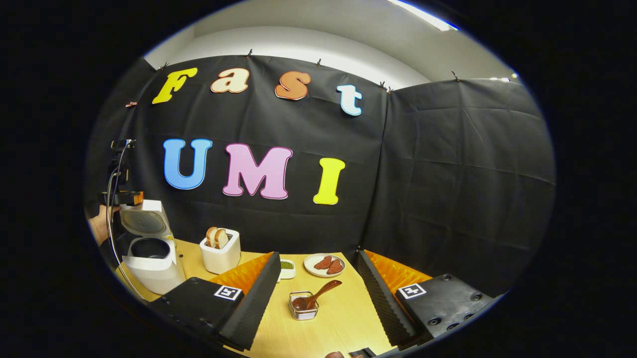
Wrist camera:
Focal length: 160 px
Relative to the camera, is the surface at (x=263, y=84) nearer than the surface at (x=360, y=292)?
(A) Yes
(B) No
B
Does the surface at (x=310, y=66) fall at a range of less than 60cm from the camera?
(A) Yes
(B) No
B
Need the farther of the surface at (x=210, y=221) and the surface at (x=401, y=114) from the camera.
(A) the surface at (x=210, y=221)
(B) the surface at (x=401, y=114)
B
What's the z-distance of the surface at (x=303, y=67) from the camera?
(A) 81.1cm
(B) 39.4cm
(C) 166.9cm
A
